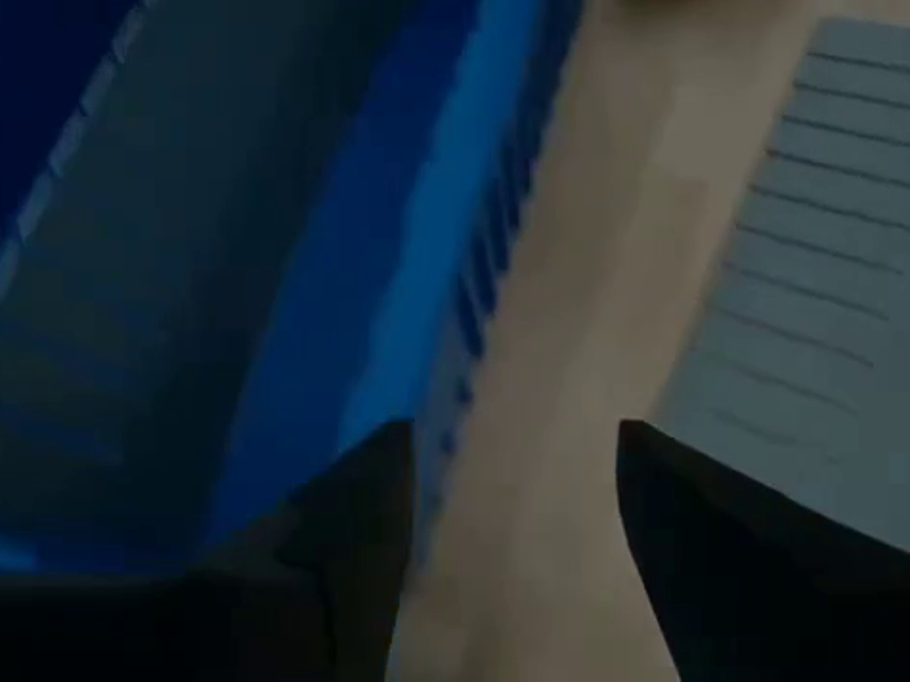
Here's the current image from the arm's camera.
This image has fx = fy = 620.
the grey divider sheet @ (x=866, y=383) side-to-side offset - 21.4 centimeters right.
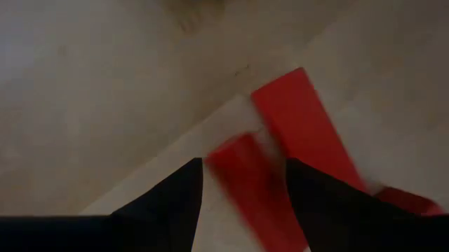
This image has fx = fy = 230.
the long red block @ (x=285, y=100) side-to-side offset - 2.0 centimeters right.
